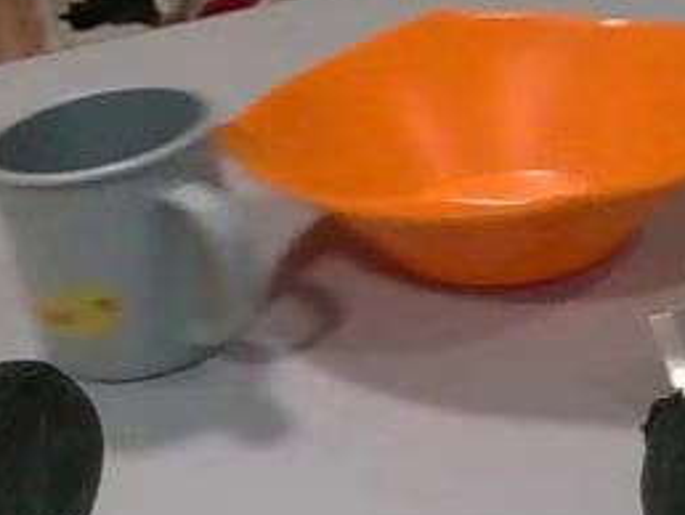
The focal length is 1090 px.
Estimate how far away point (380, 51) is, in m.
0.45
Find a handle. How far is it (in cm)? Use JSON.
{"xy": [203, 205], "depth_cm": 32.4}
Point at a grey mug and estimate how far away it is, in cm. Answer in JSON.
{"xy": [131, 245], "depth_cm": 33.0}
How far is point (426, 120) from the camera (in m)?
0.44
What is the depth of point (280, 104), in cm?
41.1
